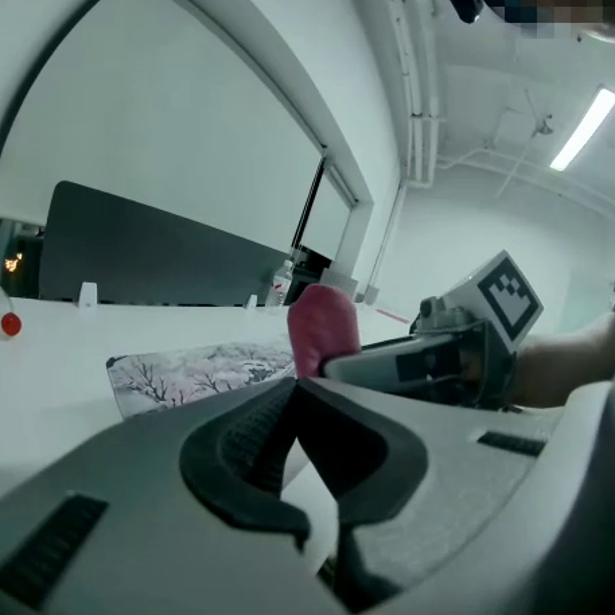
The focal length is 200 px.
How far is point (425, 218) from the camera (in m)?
2.680
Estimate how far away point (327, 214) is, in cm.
157.1
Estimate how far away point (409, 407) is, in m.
0.068
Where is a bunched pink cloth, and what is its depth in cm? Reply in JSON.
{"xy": [326, 329], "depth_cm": 16.1}
